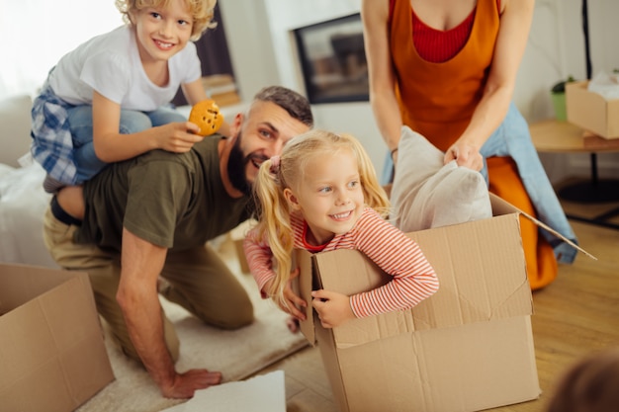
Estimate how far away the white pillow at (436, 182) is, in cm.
136.2
